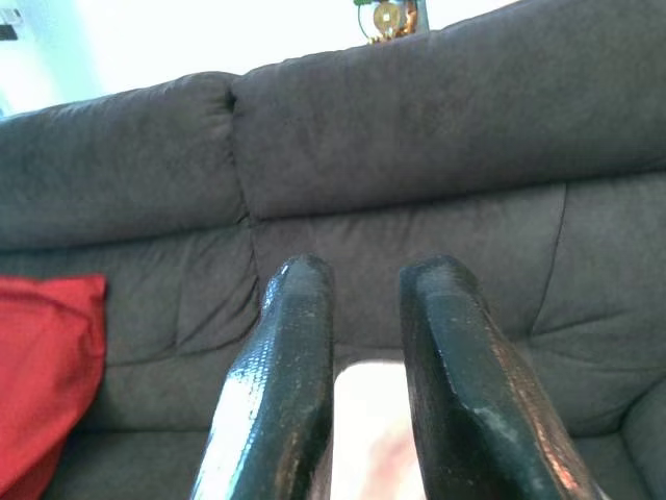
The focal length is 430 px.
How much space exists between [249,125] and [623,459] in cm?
62.9

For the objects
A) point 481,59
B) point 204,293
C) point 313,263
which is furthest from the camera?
point 204,293

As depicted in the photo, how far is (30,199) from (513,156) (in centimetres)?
70.7

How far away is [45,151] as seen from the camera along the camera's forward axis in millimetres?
643

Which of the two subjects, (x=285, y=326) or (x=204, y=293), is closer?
(x=285, y=326)

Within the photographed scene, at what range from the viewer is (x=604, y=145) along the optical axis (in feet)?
1.536

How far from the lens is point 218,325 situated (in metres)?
0.645

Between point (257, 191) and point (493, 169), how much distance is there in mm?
314

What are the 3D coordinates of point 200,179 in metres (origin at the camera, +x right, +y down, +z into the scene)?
(-0.192, -0.092, 0.609)

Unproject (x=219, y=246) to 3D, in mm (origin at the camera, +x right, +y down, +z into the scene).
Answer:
(-176, 4, 646)

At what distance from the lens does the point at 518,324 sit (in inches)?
20.70

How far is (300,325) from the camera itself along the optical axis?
65 millimetres

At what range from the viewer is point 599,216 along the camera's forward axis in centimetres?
49.2

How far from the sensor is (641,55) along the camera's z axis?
1.428 feet

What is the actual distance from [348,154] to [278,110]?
113mm

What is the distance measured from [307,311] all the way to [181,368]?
26.01 inches

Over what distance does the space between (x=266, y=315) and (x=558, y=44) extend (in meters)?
0.507

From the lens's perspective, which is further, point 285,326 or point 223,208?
point 223,208

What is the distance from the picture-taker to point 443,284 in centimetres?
7.5

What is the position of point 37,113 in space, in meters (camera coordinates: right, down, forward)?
(-0.466, -0.204, 0.666)

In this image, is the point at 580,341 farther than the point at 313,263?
Yes

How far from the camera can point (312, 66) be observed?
54.4 centimetres

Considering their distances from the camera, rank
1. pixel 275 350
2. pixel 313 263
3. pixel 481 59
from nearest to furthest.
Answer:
pixel 275 350, pixel 313 263, pixel 481 59
